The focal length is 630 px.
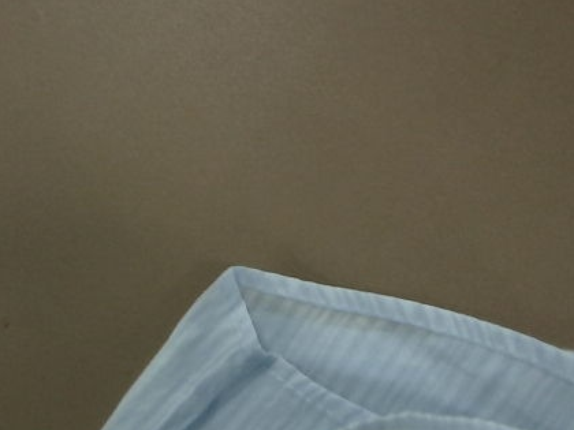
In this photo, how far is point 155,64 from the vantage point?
0.780ft

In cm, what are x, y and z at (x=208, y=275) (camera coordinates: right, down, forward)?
(-2.8, 2.1, 22.5)

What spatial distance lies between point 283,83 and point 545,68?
90mm

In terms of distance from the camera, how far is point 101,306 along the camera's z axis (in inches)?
8.95

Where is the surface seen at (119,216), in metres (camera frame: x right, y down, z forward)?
(-0.062, 0.001, 0.231)

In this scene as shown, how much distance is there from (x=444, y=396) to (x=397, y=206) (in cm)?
6.3

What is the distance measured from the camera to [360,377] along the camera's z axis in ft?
0.706

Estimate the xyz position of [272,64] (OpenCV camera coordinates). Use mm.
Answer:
(-5, -56, 233)

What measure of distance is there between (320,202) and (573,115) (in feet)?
0.291

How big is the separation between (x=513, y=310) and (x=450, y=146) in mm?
57

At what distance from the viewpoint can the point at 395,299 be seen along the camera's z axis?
0.217m

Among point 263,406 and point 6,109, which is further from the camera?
point 6,109

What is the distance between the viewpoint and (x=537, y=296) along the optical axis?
212 millimetres

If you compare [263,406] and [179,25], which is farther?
[179,25]

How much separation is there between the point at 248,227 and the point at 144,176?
44mm

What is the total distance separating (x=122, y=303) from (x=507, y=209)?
0.450ft

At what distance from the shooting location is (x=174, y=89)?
23.6cm

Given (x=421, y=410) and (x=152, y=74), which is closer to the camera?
(x=421, y=410)

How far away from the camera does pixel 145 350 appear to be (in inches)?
8.83

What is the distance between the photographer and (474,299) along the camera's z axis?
215mm

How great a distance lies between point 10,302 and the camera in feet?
0.757
